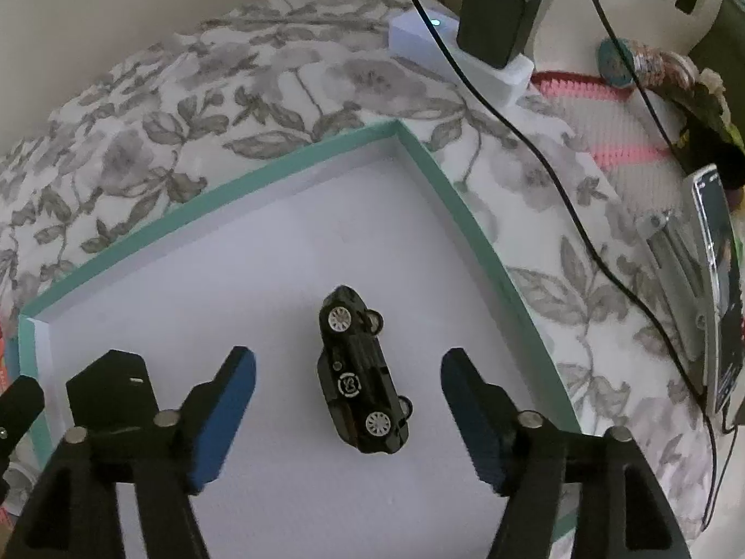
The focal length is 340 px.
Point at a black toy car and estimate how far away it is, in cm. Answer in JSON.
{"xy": [361, 381], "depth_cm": 12.3}
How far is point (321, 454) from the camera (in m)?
0.142
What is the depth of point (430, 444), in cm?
13.9
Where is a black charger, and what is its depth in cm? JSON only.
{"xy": [495, 20], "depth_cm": 15.8}
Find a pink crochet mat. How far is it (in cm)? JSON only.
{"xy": [612, 135], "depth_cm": 21.4}
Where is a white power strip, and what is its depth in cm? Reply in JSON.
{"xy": [454, 47], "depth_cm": 20.2}
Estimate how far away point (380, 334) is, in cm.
16.1
